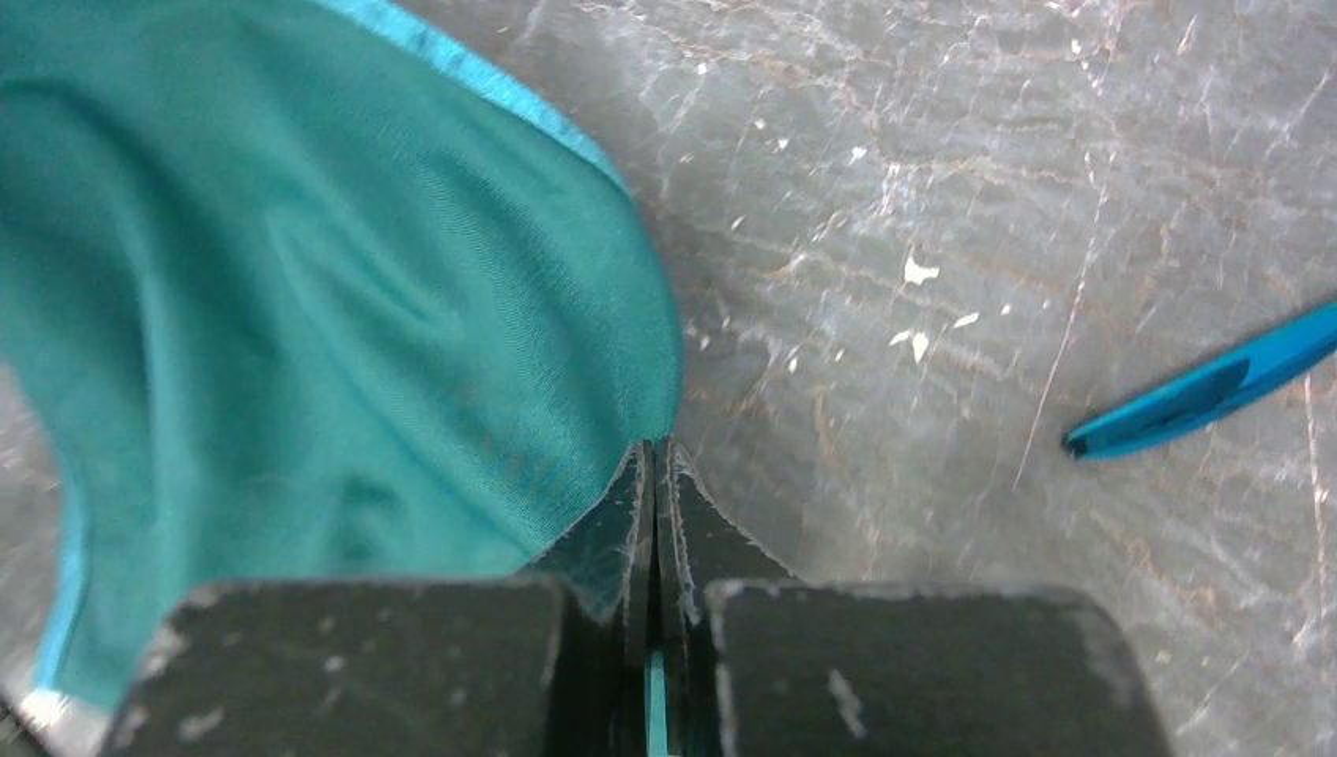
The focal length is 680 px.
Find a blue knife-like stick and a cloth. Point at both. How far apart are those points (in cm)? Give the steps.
Blue knife-like stick: pixel (1255, 369), depth ≈ 20.9 cm
Cloth: pixel (341, 316), depth ≈ 20.3 cm
Offset across the image ≈ 28.0 cm
Depth offset = 20.9 - 20.3 = 0.6 cm
Distance = √(offset across the image² + depth offset²) = √(28.0² + 0.6²) = 28.0 cm
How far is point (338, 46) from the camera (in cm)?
19.5
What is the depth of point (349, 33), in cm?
19.3
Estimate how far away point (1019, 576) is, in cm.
22.0
